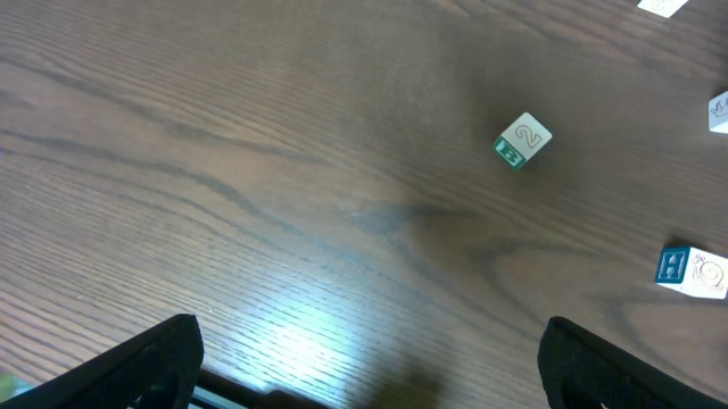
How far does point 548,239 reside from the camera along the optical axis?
1.016ft

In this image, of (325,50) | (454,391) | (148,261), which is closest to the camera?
(454,391)

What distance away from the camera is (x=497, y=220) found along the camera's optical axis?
0.315 metres

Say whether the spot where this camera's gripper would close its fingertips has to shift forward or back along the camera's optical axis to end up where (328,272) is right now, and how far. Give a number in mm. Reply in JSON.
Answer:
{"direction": "forward", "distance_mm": 221}

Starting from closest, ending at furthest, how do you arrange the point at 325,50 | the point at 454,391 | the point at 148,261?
the point at 454,391, the point at 148,261, the point at 325,50

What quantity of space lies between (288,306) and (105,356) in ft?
0.823

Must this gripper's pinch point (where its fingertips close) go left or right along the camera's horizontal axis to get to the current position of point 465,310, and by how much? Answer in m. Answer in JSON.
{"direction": "right", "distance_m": 0.083}

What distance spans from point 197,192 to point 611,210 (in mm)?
363

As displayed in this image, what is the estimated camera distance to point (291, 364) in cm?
30.5

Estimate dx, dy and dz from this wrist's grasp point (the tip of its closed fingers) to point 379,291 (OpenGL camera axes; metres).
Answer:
(0.012, -0.039, -0.215)

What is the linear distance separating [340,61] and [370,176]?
116 millimetres

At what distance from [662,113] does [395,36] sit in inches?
9.80

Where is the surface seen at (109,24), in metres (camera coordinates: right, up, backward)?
(-0.262, 0.184, -0.372)

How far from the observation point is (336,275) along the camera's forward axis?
1.034 ft

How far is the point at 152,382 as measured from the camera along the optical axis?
0.252 feet

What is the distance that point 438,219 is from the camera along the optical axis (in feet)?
1.044

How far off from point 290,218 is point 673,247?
1.060 feet

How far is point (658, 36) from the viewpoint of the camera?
33.6cm

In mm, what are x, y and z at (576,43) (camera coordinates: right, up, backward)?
(195, 150, -339)

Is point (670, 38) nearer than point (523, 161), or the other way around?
point (523, 161)

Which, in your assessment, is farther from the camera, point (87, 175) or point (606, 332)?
point (87, 175)

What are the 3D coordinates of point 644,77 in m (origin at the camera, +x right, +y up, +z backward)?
(0.251, 0.115, -0.330)

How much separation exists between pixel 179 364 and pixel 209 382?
261mm

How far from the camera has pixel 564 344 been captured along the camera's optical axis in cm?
8.4

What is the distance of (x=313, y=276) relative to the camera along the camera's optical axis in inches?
12.44

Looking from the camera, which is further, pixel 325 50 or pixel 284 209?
pixel 325 50

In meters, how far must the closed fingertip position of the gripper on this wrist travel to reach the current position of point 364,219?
0.228
